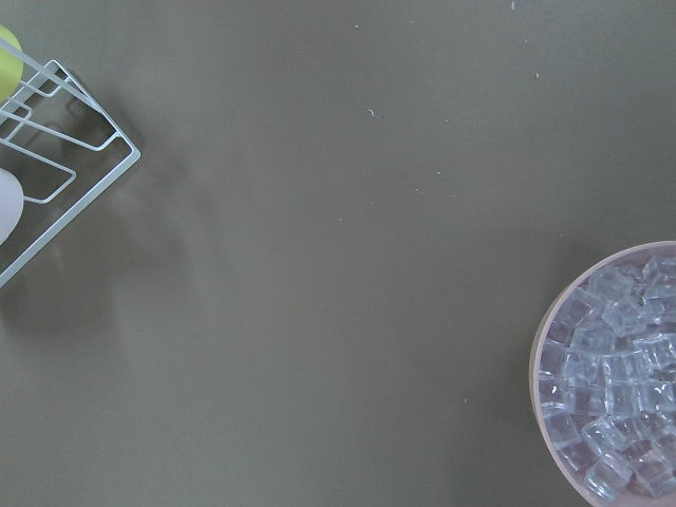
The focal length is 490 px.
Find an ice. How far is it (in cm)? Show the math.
Pixel: (608, 475)
Edge pixels: (595, 463), (622, 490)
Apparent span = √((622 − 595)² + (490 − 463)²) = 38 px
True span ≈ 2.7 cm
Distance from the camera = focal length × true span / apparent span = 490 × 2.7 / 38 = 34.8 cm
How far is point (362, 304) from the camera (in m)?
0.443
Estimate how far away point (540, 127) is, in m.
0.445
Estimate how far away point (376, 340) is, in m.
0.439
